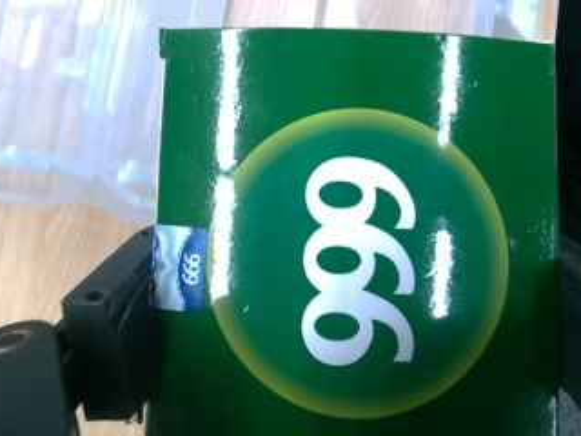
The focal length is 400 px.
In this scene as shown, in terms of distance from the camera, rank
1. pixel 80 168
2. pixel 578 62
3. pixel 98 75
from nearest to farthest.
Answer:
pixel 80 168 → pixel 578 62 → pixel 98 75

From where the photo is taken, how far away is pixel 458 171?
0.07 m

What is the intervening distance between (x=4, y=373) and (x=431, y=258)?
0.225 ft

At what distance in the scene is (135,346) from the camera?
7.2 cm

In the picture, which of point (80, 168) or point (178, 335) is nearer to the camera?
point (178, 335)

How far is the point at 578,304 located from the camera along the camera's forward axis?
0.223 feet

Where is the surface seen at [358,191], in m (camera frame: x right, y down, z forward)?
(0.012, -0.005, 0.071)

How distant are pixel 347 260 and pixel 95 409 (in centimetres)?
5.2

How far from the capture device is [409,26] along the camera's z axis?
0.925ft

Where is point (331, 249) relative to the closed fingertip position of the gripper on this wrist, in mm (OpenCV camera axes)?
(-5, -2, -42)

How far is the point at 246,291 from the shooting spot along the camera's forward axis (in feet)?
0.24

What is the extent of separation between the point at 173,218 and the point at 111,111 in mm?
288

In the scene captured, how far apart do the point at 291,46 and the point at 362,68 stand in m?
0.01

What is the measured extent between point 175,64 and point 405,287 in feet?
0.20

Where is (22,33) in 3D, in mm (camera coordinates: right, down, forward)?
(-227, -156, 337)

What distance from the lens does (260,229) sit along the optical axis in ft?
0.24

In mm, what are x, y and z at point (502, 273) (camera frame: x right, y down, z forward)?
(39, 10, 71)

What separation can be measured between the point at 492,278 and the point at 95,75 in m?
0.35

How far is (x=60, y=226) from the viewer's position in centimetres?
32.4

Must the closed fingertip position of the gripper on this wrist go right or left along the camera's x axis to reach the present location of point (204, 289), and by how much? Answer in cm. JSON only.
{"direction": "left", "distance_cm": 2.8}

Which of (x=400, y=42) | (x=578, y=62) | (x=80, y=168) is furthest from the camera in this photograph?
(x=578, y=62)

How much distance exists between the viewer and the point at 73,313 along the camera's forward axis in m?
0.06

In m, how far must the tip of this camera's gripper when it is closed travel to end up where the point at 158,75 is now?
0.26

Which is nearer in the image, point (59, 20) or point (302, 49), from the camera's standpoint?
point (302, 49)

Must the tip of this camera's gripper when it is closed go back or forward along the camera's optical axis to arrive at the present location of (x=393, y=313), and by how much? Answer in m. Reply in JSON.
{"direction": "back", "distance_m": 0.042}

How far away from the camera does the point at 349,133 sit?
7.1 centimetres
